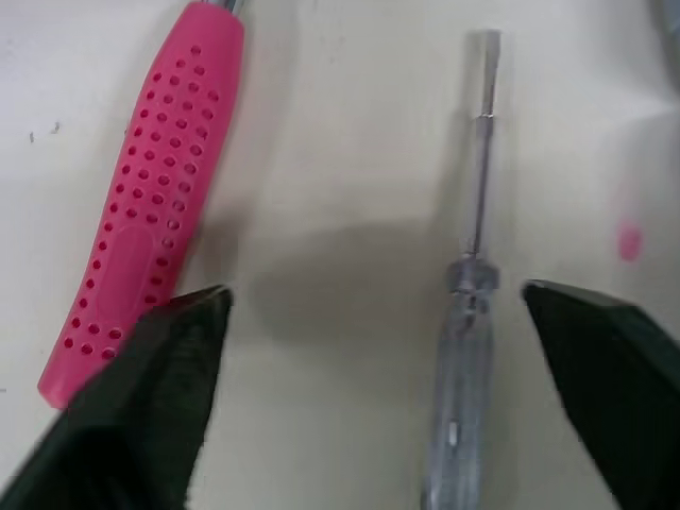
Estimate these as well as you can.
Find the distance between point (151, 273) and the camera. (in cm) I'd estimate 10.1 cm.
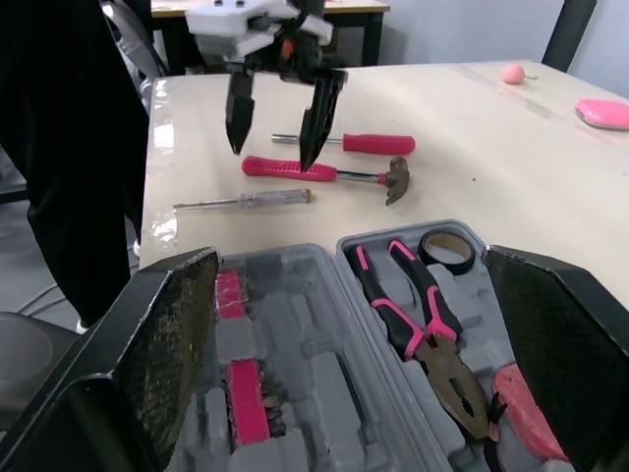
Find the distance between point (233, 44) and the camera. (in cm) I'd estimate 25.3 cm.
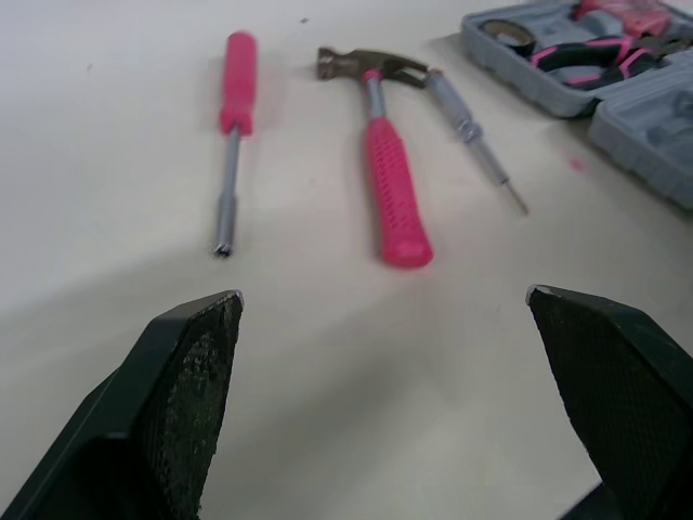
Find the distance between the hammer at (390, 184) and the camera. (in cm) I'd estimate 20.0 cm.
